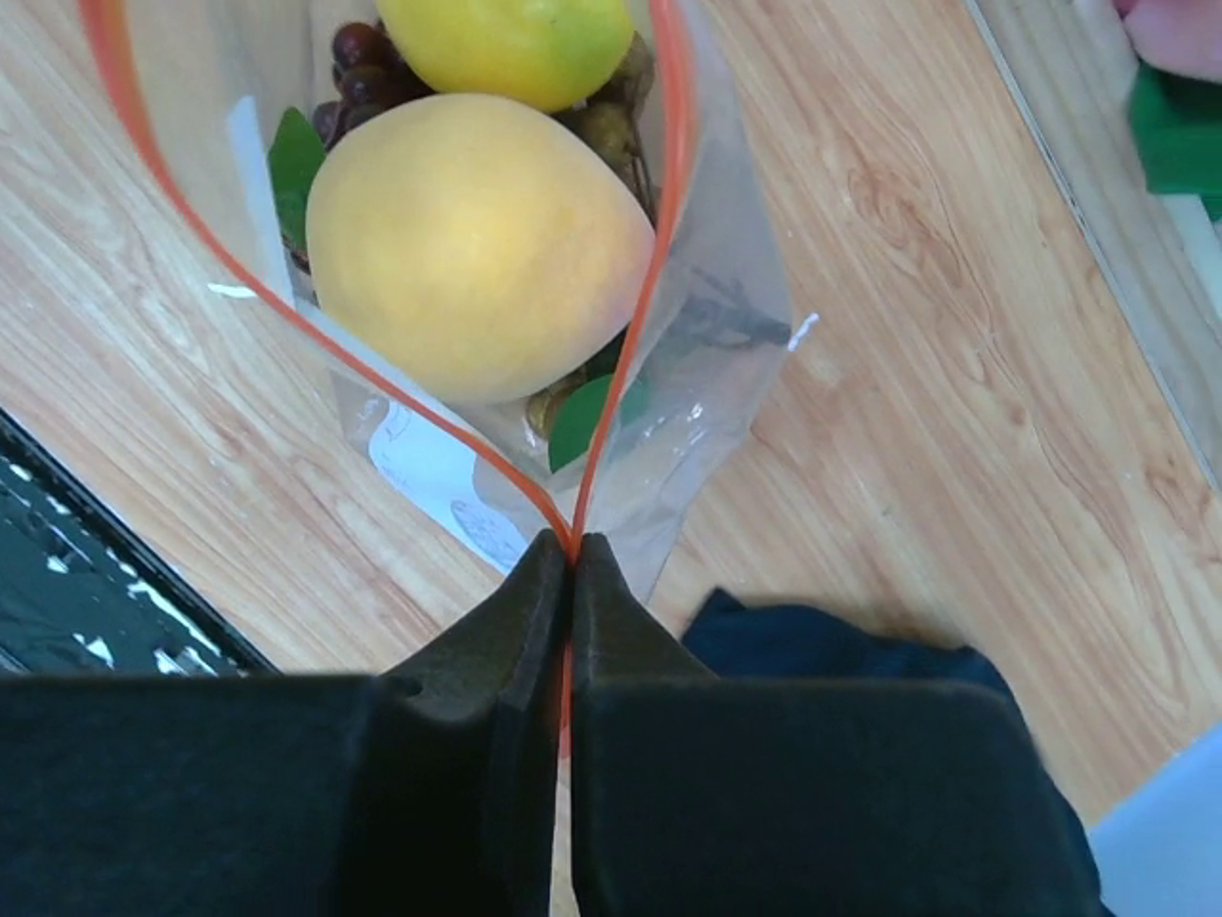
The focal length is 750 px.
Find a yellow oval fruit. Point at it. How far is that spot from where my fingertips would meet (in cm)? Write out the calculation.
Where the fingertips would meet: pixel (573, 551), depth ≈ 14.9 cm
Yellow oval fruit: pixel (482, 249), depth ≈ 16.4 cm
Forward = object depth − fingertip depth = 16.4 − 14.9 = 1.5 cm
Right of the fingertips ≈ -2.1 cm
Down from the fingertips ≈ -6.5 cm
Total distance = √(forward² + right² + down²) = √(1.5² + (-2.1)² + (-6.5)²) = 7.0 cm
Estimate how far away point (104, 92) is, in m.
0.288
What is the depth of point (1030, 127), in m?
0.360
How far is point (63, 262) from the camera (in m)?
0.297
